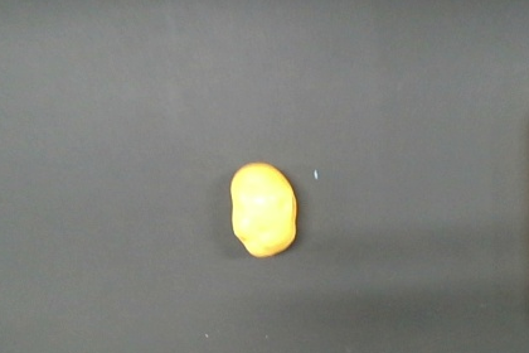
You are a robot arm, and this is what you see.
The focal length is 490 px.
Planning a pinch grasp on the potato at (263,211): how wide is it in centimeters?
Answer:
6.7
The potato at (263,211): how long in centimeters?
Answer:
9.6
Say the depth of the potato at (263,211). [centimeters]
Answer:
48.0
